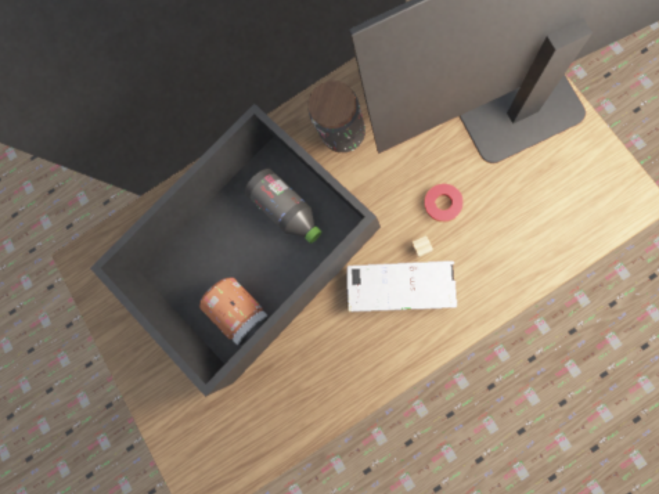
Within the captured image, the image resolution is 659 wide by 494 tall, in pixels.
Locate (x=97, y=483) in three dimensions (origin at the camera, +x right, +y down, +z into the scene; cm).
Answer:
(-77.5, 79.6, 169.7)

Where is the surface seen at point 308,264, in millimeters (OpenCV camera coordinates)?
(-39, 34, 893)

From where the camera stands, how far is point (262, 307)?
899mm

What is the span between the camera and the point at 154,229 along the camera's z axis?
0.868 meters

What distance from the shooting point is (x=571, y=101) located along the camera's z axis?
831 mm

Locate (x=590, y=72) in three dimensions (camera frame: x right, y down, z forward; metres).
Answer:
(0.940, -0.628, 1.550)

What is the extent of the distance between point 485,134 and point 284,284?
0.480 meters

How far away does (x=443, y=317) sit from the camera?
33.09 inches

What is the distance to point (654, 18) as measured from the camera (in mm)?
695

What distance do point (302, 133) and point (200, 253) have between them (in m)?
0.311

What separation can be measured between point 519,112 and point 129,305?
0.756 meters

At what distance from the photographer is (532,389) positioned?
147.8 centimetres

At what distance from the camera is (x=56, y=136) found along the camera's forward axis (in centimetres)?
115.2

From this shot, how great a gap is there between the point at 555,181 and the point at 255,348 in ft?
2.037

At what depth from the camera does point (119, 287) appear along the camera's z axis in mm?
832

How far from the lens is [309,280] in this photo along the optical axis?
76.9 cm
